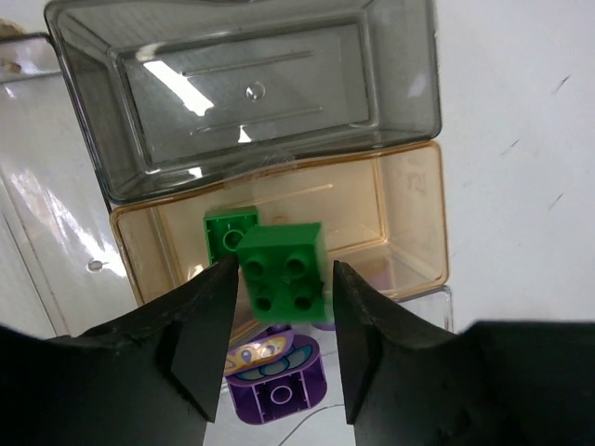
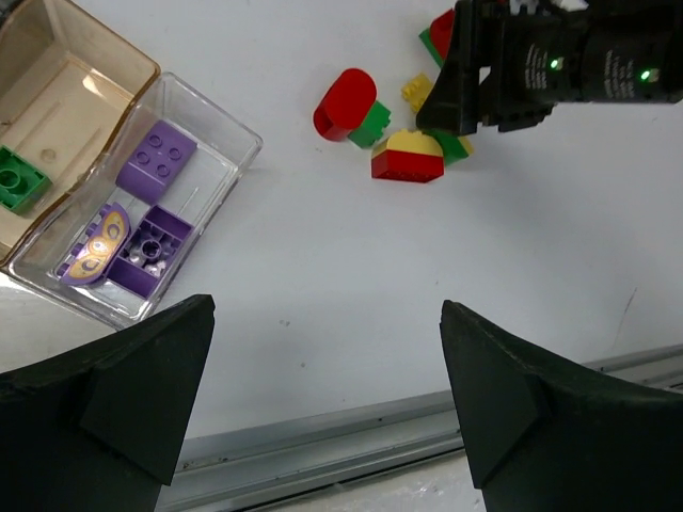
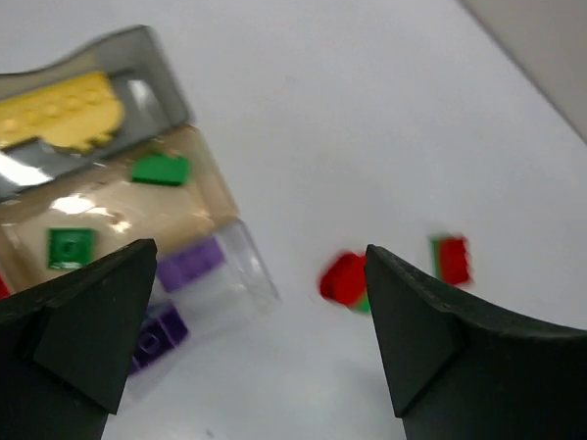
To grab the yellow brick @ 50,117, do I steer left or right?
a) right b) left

b) left

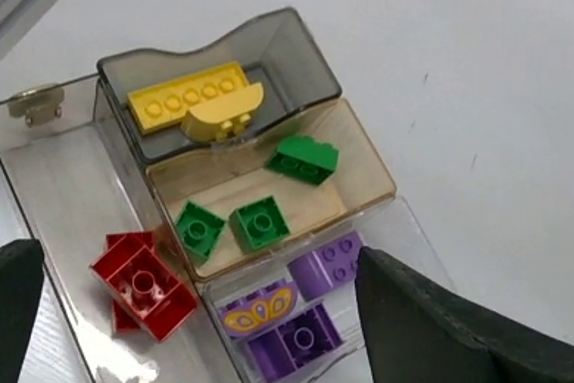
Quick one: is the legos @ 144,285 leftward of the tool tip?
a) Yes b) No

a) Yes

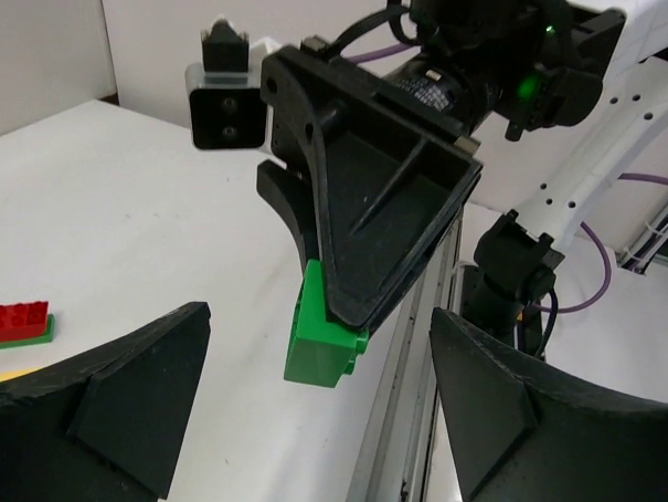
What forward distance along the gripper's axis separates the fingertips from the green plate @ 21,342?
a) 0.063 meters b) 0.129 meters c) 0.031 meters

b) 0.129 meters

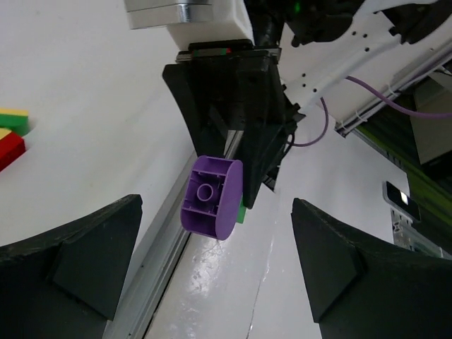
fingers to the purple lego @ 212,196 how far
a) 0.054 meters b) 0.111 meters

a) 0.054 meters

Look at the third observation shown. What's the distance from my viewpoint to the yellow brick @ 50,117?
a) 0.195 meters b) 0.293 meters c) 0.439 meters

b) 0.293 meters

